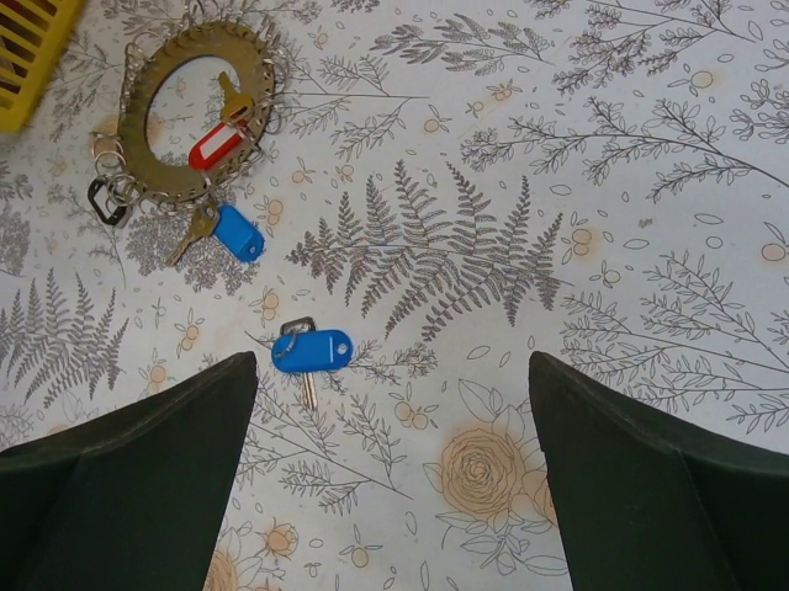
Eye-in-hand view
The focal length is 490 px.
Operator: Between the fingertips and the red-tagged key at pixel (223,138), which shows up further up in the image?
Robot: the red-tagged key at pixel (223,138)
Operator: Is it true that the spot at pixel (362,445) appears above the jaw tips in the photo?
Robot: no
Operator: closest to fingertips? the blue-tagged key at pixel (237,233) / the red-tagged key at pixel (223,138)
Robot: the blue-tagged key
